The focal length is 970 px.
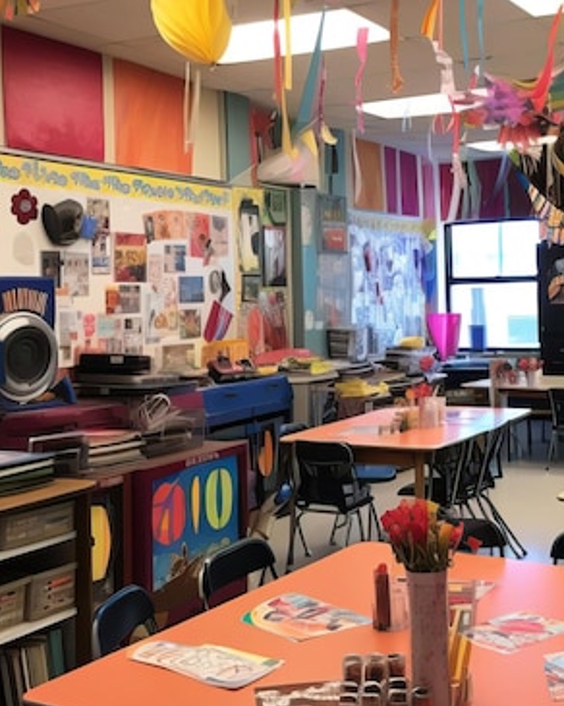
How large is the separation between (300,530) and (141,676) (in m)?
4.18

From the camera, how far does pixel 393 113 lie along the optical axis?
313 inches

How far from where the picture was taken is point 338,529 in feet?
21.7

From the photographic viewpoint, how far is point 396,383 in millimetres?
8336

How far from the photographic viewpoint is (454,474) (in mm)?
5664

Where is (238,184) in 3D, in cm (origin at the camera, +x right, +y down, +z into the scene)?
(-33, -129, 742)

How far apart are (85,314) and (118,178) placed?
3.01 ft

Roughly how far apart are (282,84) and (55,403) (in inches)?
70.9

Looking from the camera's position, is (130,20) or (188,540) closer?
(188,540)

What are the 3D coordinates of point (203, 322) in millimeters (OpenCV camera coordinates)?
(-560, -227, 7036)

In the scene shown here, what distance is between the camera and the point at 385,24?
5530 millimetres

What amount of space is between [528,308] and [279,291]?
426 centimetres

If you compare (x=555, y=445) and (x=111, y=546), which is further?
(x=555, y=445)

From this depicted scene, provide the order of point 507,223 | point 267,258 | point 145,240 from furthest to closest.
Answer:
1. point 507,223
2. point 267,258
3. point 145,240

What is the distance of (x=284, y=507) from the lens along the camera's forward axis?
6.26 m

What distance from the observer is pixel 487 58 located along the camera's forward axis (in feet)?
20.2

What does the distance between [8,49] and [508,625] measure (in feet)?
14.4

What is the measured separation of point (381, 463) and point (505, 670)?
3.25 meters

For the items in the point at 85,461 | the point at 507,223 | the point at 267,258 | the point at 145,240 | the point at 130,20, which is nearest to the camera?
the point at 85,461

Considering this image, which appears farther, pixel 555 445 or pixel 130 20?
pixel 555 445

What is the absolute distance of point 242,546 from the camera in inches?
125

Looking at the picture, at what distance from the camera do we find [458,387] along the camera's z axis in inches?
393

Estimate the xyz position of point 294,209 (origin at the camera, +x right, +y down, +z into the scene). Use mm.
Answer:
(108, -1219, 8195)
